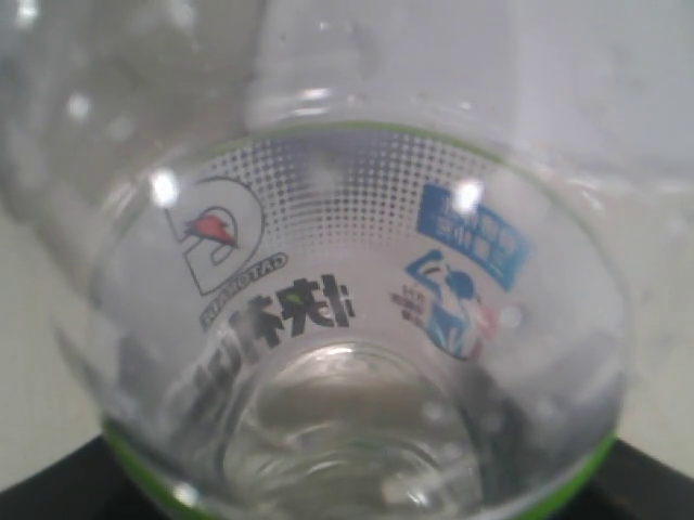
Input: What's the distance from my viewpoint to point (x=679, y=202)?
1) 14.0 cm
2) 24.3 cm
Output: 2
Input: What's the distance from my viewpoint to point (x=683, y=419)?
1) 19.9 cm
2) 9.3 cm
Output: 1
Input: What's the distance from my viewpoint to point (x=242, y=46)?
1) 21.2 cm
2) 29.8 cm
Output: 2
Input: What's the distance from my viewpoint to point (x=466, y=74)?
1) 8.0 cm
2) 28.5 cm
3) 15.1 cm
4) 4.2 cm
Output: 2
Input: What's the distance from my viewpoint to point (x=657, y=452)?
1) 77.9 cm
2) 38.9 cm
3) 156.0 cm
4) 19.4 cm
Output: 4
